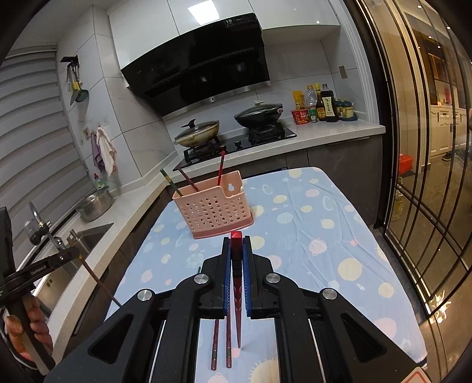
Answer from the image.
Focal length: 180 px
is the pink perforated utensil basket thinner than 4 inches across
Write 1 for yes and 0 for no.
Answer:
0
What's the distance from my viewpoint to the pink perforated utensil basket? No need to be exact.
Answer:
19 inches
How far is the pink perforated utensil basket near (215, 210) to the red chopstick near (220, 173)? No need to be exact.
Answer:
4 inches
